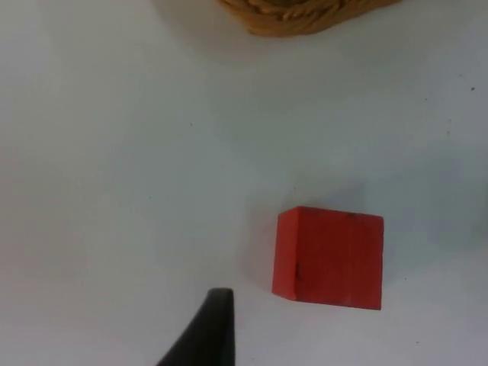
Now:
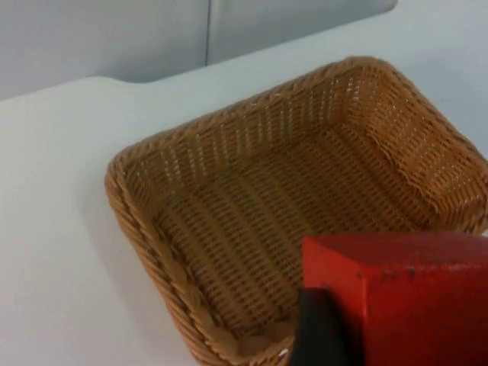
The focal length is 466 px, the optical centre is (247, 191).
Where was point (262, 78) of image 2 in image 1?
out of view
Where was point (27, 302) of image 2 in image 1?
out of view
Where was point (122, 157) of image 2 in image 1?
out of view
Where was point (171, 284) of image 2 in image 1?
out of view
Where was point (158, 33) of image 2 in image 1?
out of view
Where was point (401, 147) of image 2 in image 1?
out of view
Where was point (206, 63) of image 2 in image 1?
out of view
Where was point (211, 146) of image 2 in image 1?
out of view
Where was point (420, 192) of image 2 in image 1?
out of view
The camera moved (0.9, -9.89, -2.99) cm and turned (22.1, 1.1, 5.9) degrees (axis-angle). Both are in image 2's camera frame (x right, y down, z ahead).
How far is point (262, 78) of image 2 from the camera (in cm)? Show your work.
In image 1: out of view, so can't triangulate
Depth by eye ≈ 50.9 cm
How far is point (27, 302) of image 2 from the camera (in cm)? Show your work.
In image 1: out of view, so can't triangulate
Depth by eye ≈ 35.5 cm
